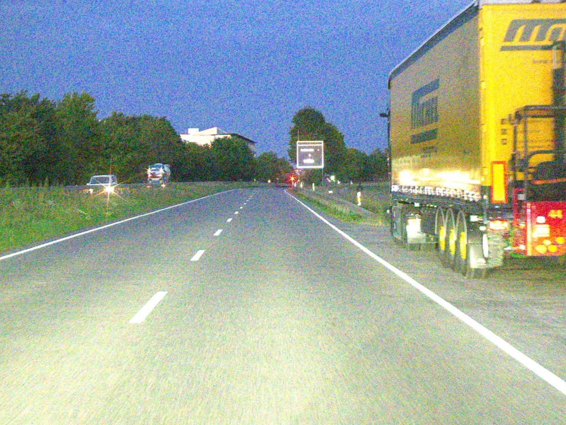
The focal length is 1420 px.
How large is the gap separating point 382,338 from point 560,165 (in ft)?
18.7

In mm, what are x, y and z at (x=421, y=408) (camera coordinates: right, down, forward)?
(927, 1299, 9477)

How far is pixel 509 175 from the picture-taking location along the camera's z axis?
19.2m

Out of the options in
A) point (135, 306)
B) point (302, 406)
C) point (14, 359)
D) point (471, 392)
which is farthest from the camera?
point (135, 306)

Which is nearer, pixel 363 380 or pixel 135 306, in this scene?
pixel 363 380

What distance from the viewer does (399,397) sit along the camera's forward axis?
9847 millimetres

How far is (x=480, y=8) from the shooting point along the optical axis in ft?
66.2

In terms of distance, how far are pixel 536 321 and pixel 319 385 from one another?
545 cm

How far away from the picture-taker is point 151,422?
8689mm

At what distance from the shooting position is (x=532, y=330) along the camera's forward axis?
47.1 feet

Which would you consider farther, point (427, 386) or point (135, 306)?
point (135, 306)

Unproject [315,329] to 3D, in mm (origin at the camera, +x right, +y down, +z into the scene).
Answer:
(323, 1160, 14185)

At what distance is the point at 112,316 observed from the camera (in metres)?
15.3

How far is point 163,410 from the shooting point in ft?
30.4

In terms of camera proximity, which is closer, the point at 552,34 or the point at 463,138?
the point at 552,34

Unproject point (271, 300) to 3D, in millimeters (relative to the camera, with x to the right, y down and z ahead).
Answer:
(-146, 1075, 17525)

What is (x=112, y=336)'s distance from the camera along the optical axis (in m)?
13.4

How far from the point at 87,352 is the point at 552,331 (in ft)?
16.2

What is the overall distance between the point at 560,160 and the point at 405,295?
287 centimetres

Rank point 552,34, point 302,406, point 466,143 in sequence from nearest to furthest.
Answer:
1. point 302,406
2. point 552,34
3. point 466,143

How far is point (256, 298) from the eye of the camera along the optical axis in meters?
18.0

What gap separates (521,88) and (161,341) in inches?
317

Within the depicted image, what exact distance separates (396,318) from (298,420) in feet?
21.4
